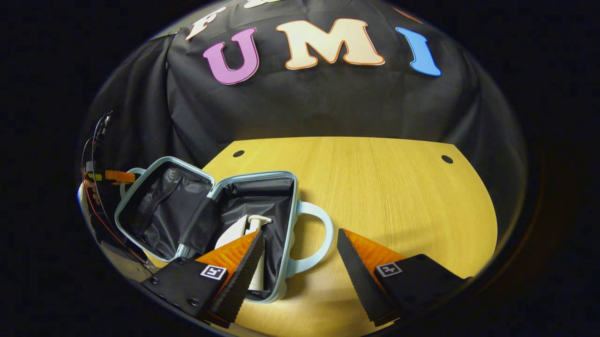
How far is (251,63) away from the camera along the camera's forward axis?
1.613 ft

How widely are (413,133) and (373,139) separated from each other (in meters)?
0.224

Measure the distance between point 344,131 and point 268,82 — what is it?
435 millimetres

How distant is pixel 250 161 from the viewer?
62.0 centimetres

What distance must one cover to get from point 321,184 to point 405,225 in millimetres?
267

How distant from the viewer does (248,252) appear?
10.2 centimetres

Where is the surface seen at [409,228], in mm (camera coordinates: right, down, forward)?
(251, 144, 255)

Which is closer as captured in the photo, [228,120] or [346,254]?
[346,254]

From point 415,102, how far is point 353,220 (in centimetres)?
62.5

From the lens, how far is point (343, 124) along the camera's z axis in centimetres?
62.5

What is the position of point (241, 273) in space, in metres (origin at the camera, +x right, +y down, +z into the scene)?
(-0.039, 0.076, 0.073)

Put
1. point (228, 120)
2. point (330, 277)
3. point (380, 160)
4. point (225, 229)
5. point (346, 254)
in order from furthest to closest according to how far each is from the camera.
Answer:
1. point (228, 120)
2. point (380, 160)
3. point (225, 229)
4. point (330, 277)
5. point (346, 254)

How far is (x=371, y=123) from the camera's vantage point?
58.5 cm

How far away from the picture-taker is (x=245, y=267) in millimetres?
84

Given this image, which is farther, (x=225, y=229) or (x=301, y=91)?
(x=301, y=91)

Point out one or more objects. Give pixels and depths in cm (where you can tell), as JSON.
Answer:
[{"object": "lid", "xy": [164, 209]}, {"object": "white pump bottle", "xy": [257, 222], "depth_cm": 31.1}, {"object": "wooden table", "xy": [389, 187], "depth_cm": 37.0}, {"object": "light-blue suitcase", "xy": [294, 206], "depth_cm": 29.3}]

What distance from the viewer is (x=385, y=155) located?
19.34 inches

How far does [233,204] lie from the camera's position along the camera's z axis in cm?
39.4
